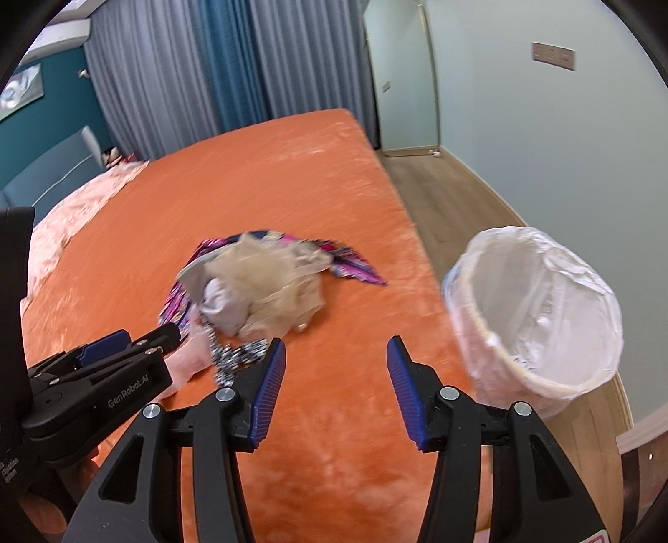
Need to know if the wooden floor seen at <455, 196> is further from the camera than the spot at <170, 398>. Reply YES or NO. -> YES
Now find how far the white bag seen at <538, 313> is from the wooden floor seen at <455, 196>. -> I get 1207 mm.
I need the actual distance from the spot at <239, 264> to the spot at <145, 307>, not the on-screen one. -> Roughly 256 mm.
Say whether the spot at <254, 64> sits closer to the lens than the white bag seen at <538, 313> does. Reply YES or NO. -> NO
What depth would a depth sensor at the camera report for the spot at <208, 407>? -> It's 66 mm away.
